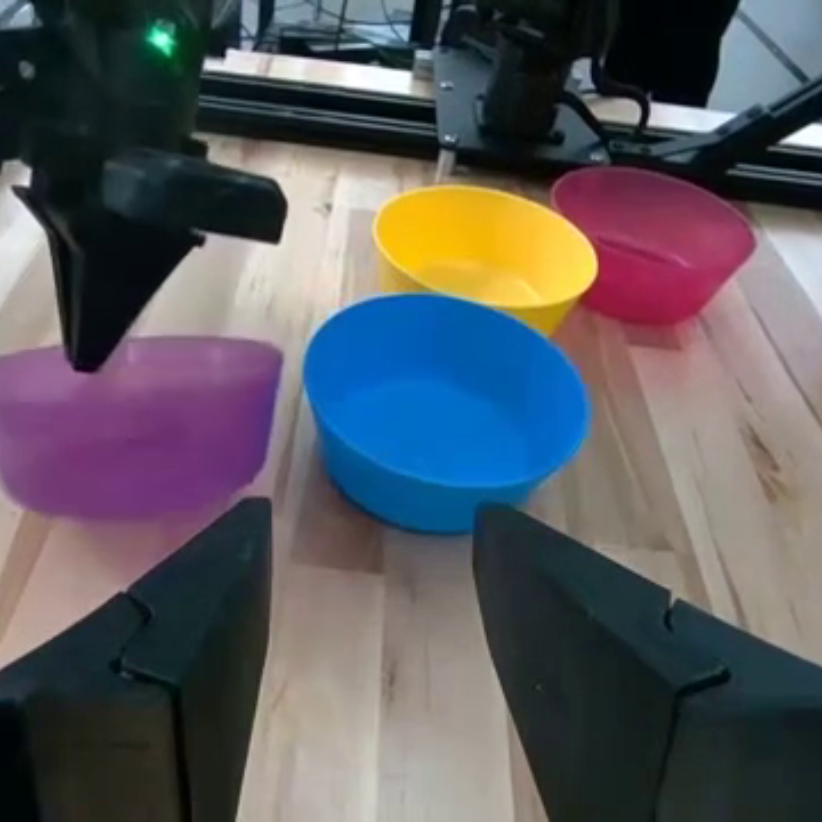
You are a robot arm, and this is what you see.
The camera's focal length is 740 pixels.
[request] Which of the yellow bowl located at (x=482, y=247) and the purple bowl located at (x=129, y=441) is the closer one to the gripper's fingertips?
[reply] The purple bowl
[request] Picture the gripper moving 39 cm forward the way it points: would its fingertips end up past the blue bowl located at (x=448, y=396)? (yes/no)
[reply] Yes
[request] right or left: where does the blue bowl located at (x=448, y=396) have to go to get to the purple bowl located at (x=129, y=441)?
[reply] Left
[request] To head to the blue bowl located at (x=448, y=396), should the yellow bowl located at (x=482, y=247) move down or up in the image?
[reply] Down
